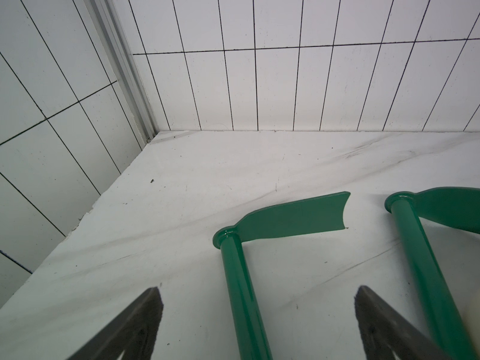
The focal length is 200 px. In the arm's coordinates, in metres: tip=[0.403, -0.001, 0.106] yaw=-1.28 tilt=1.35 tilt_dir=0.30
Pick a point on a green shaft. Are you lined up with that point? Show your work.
Green shaft: pixel (250, 333)
Spot straight below the gripper: (253, 343)
Error right in the image ≈ -0.001 m
Error up in the image ≈ 0.006 m
Image right, in the arm's axes = (cos(yaw), sin(yaw)) = (cos(-1.28), sin(-1.28)) = (0.287, -0.958)
Image up, in the arm's axes = (-sin(yaw), cos(yaw)) = (0.958, 0.287)
Move = error right · image right + error up · image up = -0.001 · (0.287, -0.958) + 0.006 · (0.958, 0.287) = (0.005, 0.003) m
Target = tip + move = (0.403, -0.001) + (0.005, 0.003) = (0.408, 0.002) m
Distance to move = √(0.005² + 0.003²) = 0.006 m
Lined up (within 0.02 m)? 0.006 < 0.02, so yes
